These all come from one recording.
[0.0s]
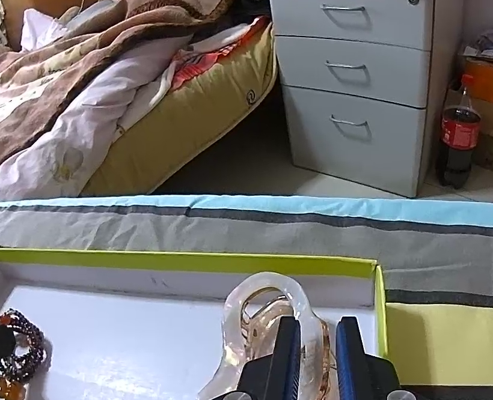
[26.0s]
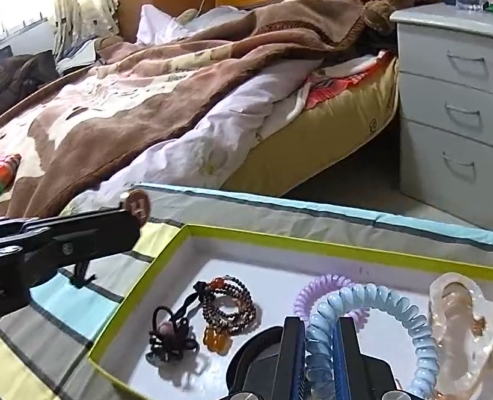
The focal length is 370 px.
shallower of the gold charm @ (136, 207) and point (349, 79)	the gold charm @ (136, 207)
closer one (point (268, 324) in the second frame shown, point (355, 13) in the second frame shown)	point (268, 324) in the second frame shown
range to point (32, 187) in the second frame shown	728 mm
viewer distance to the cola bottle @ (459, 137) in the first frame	803 mm
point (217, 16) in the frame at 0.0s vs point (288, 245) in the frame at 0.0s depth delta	679 mm
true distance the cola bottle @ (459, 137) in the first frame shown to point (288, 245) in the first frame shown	794 mm
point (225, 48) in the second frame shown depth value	1087 mm
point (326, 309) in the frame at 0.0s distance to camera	176 mm
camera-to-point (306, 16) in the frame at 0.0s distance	774 mm
